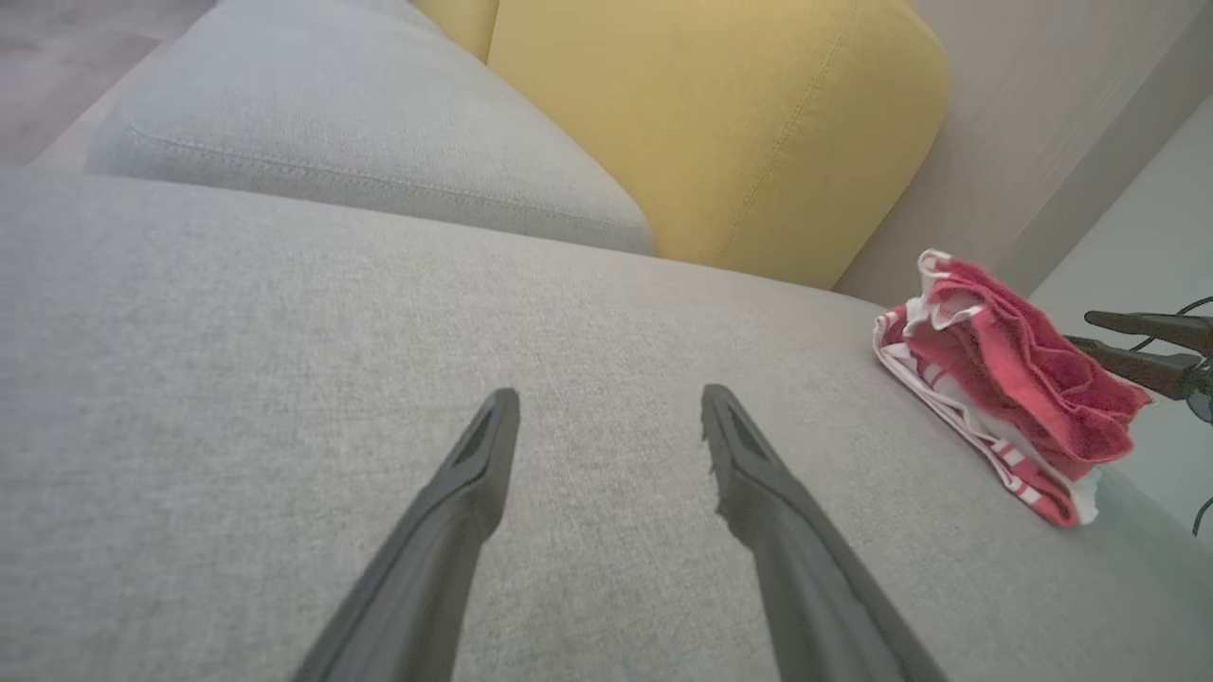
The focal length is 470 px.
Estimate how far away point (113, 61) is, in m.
1.20
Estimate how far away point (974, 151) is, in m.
0.62
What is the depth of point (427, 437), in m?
0.14
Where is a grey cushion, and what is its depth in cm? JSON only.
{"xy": [360, 142], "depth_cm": 41.2}
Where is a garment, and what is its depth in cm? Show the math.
Location: (1004, 379)
Endpoints: (966, 440), (1053, 325)
Size in the image = sqrt((1053 - 966)**2 + (440 - 325)**2) = 144 px
Real size ~ 8.3 cm
Distance = focal length * real size / size in the image = 470 * 8.3 / 144 = 27.1 cm
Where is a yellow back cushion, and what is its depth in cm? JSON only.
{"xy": [711, 124], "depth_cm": 58.9}
